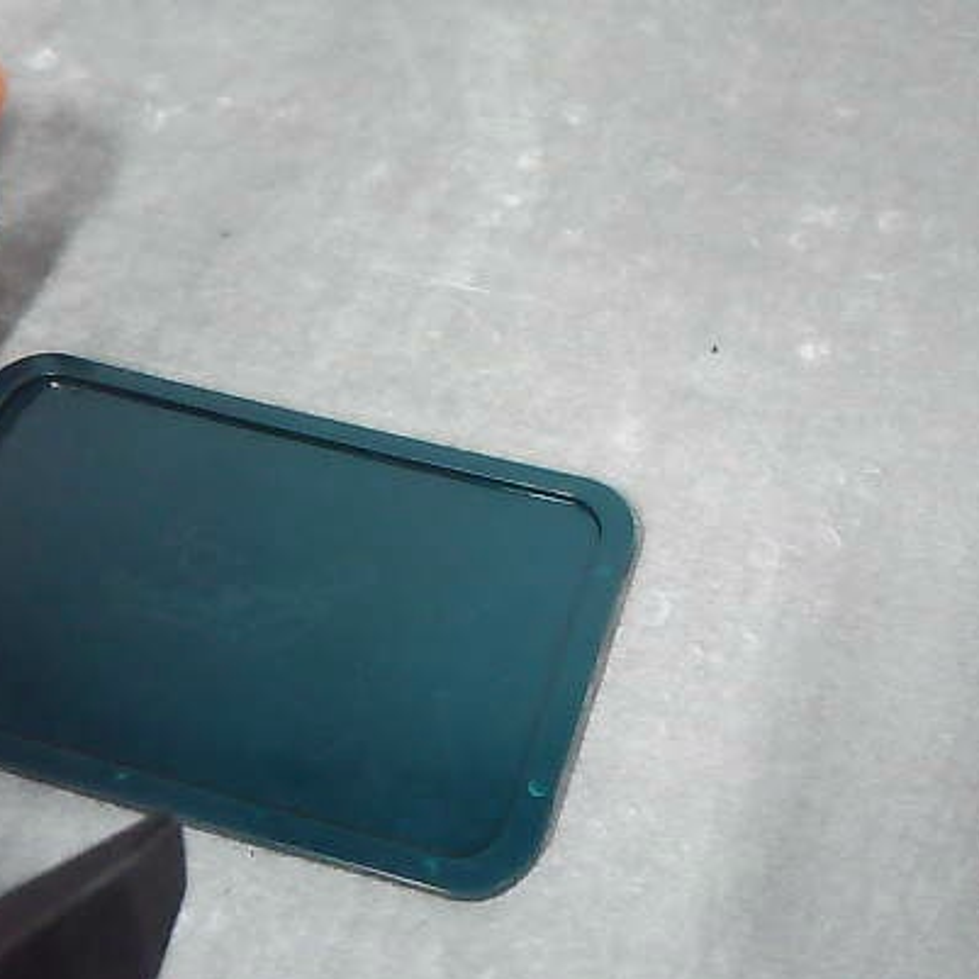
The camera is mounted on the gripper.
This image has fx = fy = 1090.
Input: How far laterally do the gripper fingers have to travel to be aligned with the dark tray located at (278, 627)? Roughly is fine. Reply in plain English.
Output: Just about 11 cm to the left.
Input: From the camera, how far is the dark tray? Roughly is fine. Reply in plain English.
Output: Somewhere near 39 cm.
